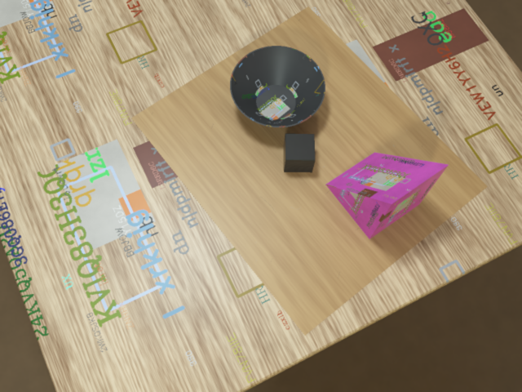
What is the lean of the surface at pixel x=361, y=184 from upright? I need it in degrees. 37
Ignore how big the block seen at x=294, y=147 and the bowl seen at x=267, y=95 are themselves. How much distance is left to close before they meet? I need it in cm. 0.9
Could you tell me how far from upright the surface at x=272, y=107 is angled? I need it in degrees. 90
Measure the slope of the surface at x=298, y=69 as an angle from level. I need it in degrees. 50
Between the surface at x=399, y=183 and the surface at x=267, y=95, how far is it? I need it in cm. 24.6
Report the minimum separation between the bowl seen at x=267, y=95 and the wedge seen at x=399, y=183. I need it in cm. 8.7
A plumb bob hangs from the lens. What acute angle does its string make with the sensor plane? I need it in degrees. 67
